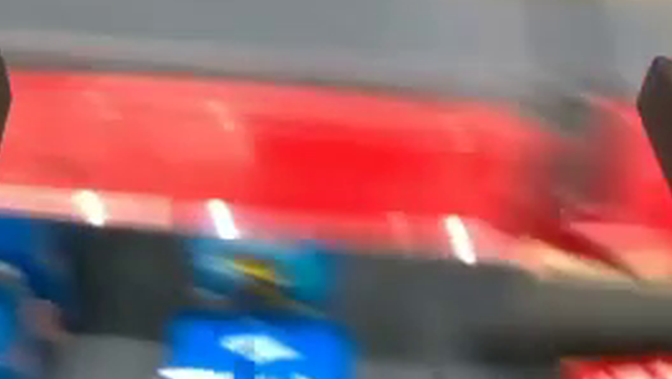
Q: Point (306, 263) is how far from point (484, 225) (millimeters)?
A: Straight line: 332 mm.
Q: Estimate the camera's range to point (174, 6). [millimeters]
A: Somewhere near 226 mm.
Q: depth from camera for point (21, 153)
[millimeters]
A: About 222 mm from the camera.
